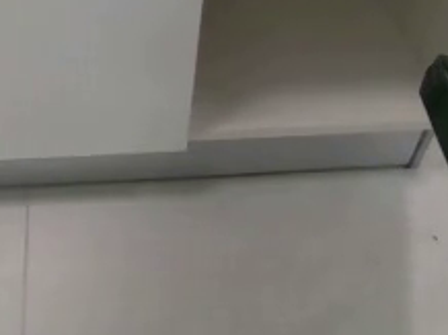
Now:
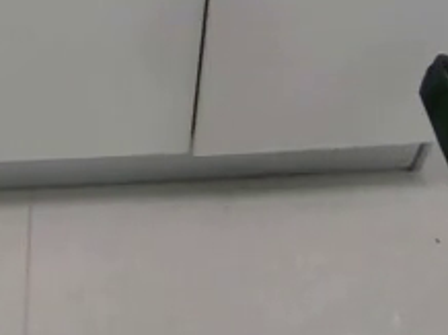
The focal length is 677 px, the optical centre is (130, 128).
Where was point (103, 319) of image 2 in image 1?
[101, 317]
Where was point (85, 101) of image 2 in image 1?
[82, 99]
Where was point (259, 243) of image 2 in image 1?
[257, 241]
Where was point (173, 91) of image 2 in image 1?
[170, 89]
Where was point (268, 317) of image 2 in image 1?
[265, 315]
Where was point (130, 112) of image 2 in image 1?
[127, 109]
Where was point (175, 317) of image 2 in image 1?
[173, 315]
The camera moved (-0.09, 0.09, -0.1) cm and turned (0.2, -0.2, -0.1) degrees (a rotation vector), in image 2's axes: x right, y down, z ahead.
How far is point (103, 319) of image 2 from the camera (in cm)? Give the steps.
Match in image 1: (101, 317)
Lens distortion: small
Corrected for the turn = (101, 317) rotated by (-0.2, 0.2, 0.1) degrees = (103, 319)
Disparity in x = 103 - 103 = 0 px, too small to triangulate
Depth ~ 81.6 cm
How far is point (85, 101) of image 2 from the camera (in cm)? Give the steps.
Match in image 1: (82, 99)
Lens distortion: small
Corrected for the turn = (82, 99) rotated by (-0.2, 0.2, 0.1) degrees = (84, 101)
Disparity in x = 84 - 85 = -1 px, too small to triangulate
Depth ~ 80.3 cm
